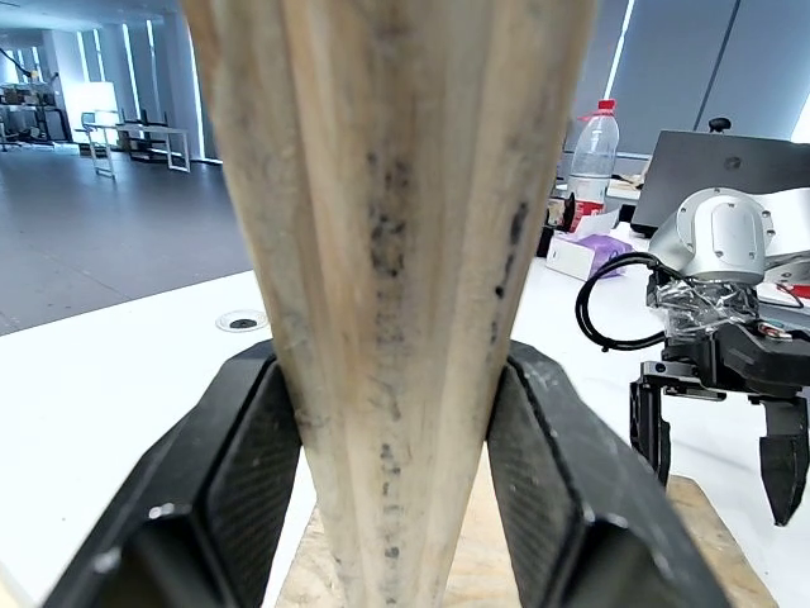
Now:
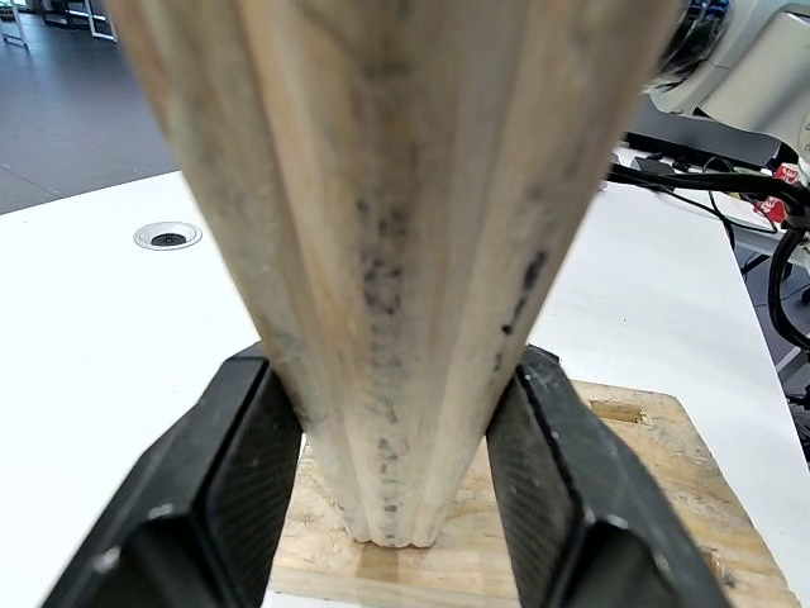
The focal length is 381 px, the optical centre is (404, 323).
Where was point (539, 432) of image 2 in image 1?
on the gripper
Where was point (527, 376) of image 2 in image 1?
on the gripper
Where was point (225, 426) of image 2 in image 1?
on the gripper
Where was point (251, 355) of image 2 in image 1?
on the gripper
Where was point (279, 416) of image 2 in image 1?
on the gripper
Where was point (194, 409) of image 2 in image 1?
on the gripper
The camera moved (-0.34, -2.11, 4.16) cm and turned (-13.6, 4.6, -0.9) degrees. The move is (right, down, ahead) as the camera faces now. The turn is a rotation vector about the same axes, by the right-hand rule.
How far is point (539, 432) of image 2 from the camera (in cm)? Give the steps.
Same point in image 1: it moves with the camera, so can't triangulate
Depth ≈ 6.1 cm
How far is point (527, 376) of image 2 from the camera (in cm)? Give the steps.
Same point in image 1: it moves with the camera, so can't triangulate
Depth ≈ 6.6 cm
